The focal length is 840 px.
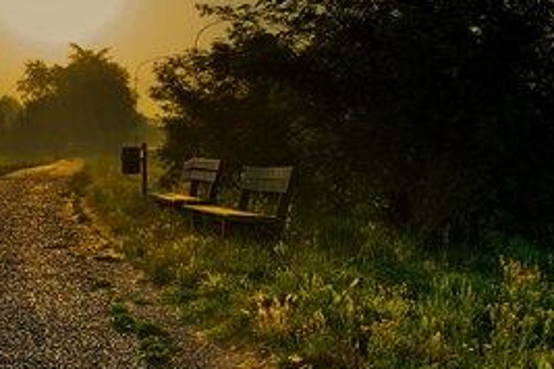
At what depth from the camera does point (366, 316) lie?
265 inches

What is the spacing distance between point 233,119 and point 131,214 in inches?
152

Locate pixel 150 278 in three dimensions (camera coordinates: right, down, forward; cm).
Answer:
(-146, 109, 960)

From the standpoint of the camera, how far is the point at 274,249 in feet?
32.7

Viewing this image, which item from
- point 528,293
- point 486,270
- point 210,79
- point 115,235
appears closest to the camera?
point 528,293

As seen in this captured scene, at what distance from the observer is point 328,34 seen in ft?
41.3

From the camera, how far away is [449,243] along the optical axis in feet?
39.6

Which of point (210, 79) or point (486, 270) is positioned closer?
point (486, 270)

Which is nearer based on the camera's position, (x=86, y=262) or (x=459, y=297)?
(x=459, y=297)

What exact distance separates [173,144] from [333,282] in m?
13.0

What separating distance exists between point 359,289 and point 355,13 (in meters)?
5.64

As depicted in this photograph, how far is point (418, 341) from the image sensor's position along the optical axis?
5.98m

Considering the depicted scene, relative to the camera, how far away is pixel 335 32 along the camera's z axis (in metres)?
12.4

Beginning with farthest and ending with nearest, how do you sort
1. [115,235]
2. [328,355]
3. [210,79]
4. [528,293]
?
1. [210,79]
2. [115,235]
3. [528,293]
4. [328,355]

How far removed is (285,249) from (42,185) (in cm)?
2118

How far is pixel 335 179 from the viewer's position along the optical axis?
1358 centimetres

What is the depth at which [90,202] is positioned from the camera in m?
20.5

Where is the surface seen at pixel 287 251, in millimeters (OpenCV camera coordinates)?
(104, 781, 9870)

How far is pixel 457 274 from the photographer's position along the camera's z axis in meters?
8.79

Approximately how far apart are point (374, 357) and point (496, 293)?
2359mm

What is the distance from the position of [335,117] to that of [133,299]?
5.48 m

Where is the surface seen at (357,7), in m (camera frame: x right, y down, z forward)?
(1.12, -2.52, 12.35)

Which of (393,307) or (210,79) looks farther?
(210,79)
